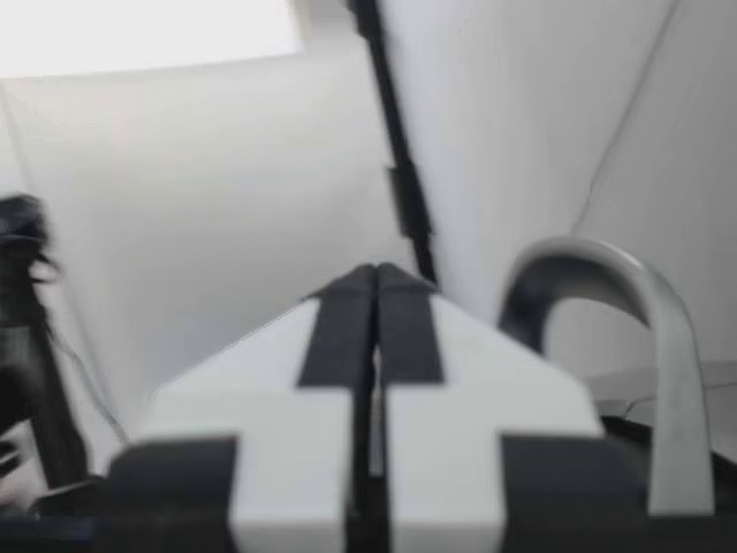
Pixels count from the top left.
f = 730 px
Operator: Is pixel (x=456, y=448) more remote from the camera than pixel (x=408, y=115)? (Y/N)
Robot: N
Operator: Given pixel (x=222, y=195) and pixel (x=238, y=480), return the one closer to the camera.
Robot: I'd say pixel (x=238, y=480).
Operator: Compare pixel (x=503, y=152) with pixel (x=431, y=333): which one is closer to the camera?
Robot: Pixel (x=431, y=333) is closer.
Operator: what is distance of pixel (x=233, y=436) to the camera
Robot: The depth is 6.7 cm.
